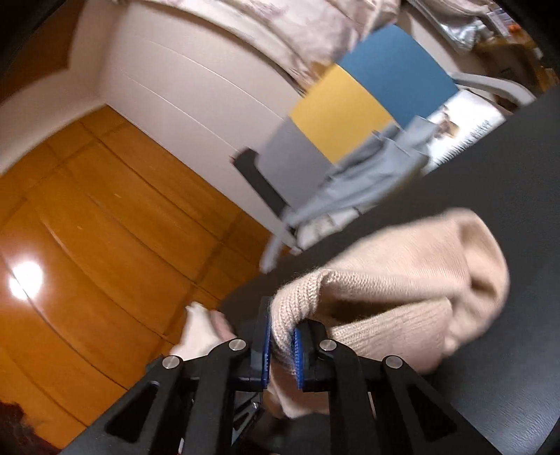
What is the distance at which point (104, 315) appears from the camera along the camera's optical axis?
761mm

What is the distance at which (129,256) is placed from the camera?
985 millimetres

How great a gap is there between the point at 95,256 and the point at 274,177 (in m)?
1.112

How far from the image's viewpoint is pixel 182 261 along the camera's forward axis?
1197mm

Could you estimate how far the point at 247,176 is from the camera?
4.309ft

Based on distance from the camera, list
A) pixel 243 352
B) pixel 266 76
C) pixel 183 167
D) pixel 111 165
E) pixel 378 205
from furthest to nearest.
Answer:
pixel 183 167 → pixel 111 165 → pixel 266 76 → pixel 378 205 → pixel 243 352

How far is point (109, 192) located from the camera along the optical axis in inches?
40.48

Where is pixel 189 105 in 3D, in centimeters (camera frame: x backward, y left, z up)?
(-117.2, 63.7, 97.1)

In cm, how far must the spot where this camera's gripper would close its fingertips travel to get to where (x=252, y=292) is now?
68.3

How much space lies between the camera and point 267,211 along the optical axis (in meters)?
1.658

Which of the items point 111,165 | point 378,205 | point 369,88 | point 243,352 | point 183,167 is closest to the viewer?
point 243,352

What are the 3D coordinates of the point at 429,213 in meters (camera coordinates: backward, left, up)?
(-0.309, -0.263, 0.055)

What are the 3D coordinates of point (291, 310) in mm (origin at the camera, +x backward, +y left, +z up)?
(-92, -5, -29)

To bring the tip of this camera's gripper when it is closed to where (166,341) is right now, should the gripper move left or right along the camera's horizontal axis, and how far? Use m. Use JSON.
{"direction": "left", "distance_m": 0.594}

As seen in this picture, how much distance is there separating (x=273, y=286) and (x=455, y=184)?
0.566 meters

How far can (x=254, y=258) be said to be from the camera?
5.122 ft

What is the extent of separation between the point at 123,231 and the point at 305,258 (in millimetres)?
1076

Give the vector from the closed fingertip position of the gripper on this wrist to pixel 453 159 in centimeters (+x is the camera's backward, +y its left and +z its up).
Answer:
(-18.0, -35.5, 21.1)

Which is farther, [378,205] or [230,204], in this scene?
[230,204]

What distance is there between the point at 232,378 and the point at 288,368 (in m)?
0.034

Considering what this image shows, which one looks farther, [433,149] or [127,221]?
[127,221]

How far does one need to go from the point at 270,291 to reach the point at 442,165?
58.9 centimetres

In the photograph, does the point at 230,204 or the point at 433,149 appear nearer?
the point at 433,149

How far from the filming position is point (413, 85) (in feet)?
1.866

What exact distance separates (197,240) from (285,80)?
1.124m

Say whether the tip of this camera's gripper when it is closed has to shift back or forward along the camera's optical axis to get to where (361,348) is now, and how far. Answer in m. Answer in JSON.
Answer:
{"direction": "back", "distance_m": 0.028}

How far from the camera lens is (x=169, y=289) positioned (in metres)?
1.068
